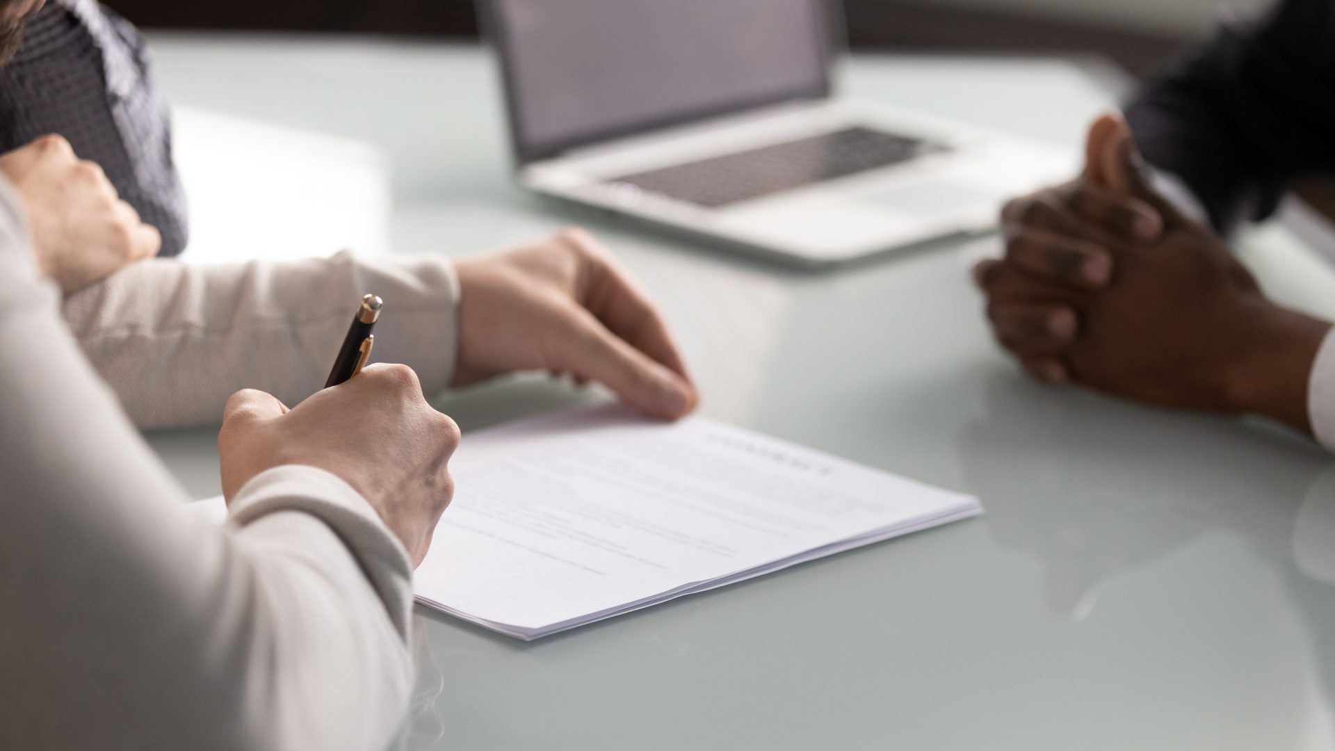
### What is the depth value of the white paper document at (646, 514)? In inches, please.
About 32.2 in from the camera.

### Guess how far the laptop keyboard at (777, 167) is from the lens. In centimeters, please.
I'd estimate 129.7 cm.

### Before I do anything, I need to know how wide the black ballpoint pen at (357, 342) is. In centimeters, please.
Probably around 1.1 cm.

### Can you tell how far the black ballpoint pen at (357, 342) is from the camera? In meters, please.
It's about 0.740 m away.

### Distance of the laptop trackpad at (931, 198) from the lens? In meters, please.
Roughly 1.256 m.

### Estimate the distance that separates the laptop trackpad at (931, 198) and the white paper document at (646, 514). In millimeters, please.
Just about 500 mm.

